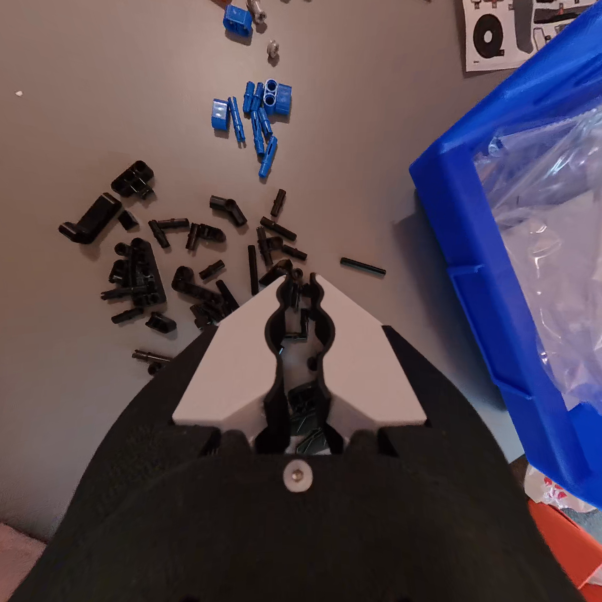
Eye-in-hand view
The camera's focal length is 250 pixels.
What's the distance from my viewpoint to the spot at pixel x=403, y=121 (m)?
It's 0.167 m away.

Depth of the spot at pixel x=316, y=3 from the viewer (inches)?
The camera is 6.1 in from the spot at pixel x=316, y=3.

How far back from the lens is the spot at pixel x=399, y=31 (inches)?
Around 6.4 in.

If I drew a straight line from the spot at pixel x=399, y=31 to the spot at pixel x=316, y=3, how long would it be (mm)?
roughly 55 mm

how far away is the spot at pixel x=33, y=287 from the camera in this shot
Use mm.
Its depth is about 146 mm.

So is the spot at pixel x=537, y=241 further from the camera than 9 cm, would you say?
yes

